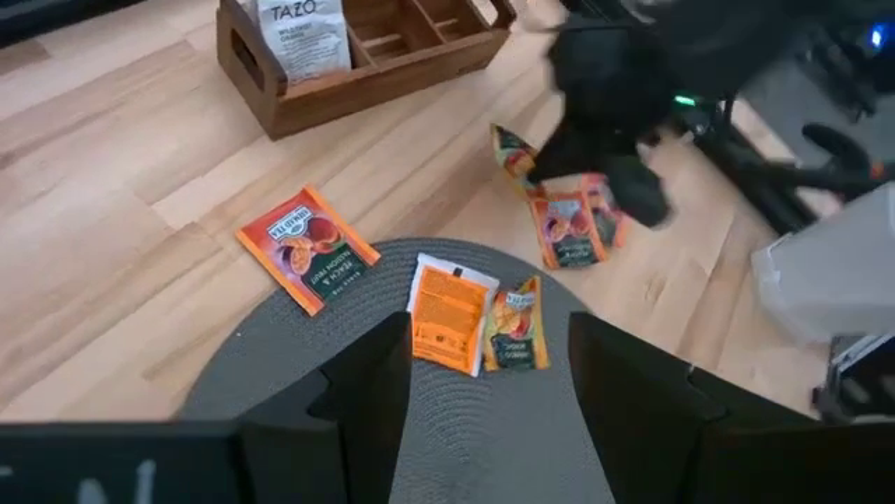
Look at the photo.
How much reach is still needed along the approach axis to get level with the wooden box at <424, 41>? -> 340 millimeters
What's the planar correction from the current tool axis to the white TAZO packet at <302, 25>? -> left 114 millimeters / up 99 millimeters
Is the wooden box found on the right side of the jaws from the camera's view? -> no
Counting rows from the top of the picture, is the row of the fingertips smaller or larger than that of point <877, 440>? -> smaller
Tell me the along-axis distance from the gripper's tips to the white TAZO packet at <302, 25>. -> 252 millimeters
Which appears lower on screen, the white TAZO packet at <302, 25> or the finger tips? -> the finger tips
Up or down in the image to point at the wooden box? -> up
